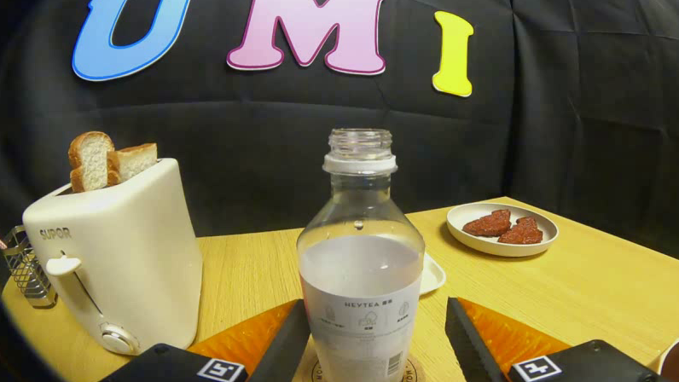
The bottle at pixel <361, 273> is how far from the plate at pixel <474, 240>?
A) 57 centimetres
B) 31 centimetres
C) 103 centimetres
B
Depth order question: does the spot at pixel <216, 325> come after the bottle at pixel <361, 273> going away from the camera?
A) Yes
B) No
A
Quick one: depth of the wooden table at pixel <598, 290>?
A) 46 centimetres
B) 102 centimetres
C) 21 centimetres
C
